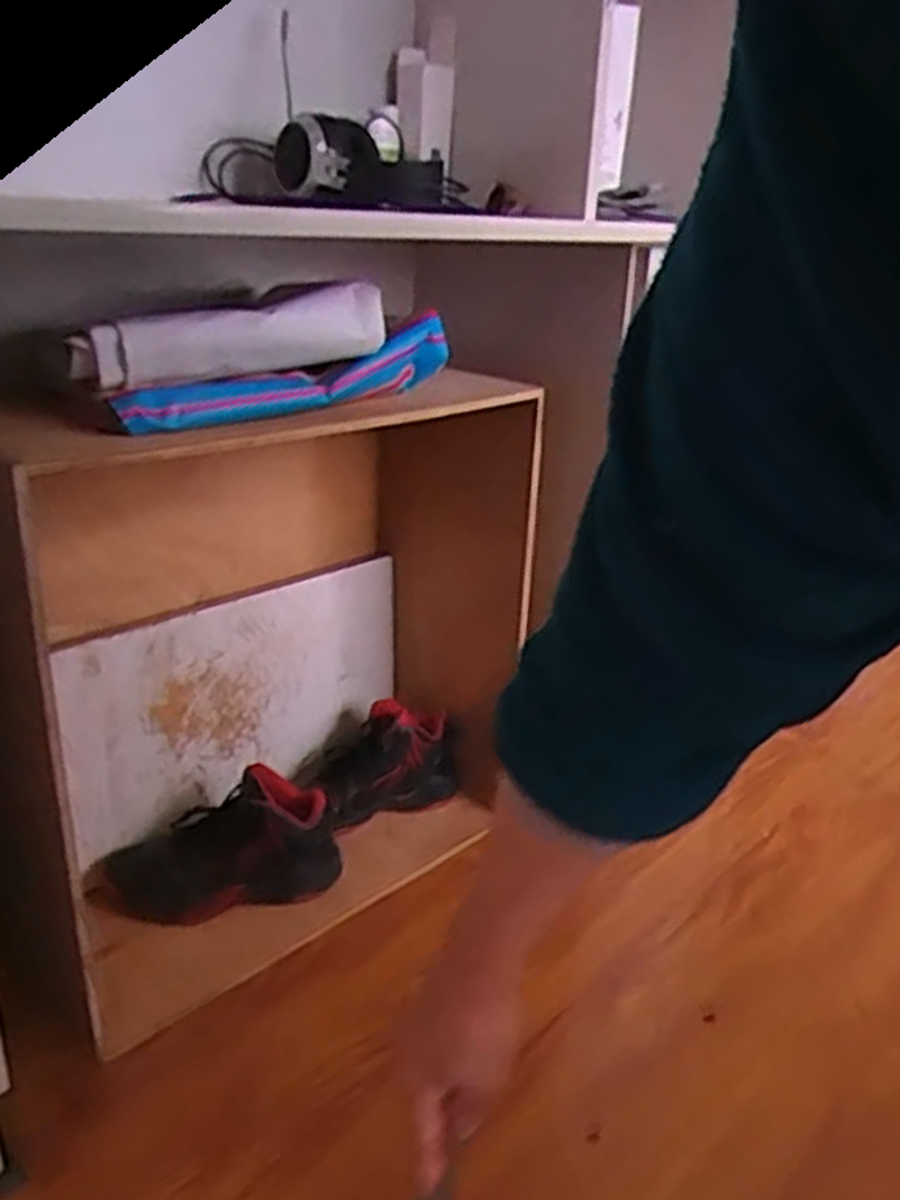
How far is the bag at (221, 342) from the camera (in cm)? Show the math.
Edge pixels: (97, 362), (384, 315)
Physical size parallel to the image plane ≈ 26.2 cm
Size in the image = √((384 - 97)² + (362 - 315)²) = 291 px
Focal length ≈ 930 px
Distance from the camera = focal length × physical size / size in the image = 930 × 26.2 / 291 = 83.7 cm
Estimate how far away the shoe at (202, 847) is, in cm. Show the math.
Edge pixels: (86, 877), (330, 822)
Physical size parallel to the image plane ≈ 30.2 cm
Size in the image = √((330 - 86)² + (877 - 822)²) = 250 px
Distance from the camera = focal length × physical size / size in the image = 930 × 30.2 / 250 = 112.3 cm
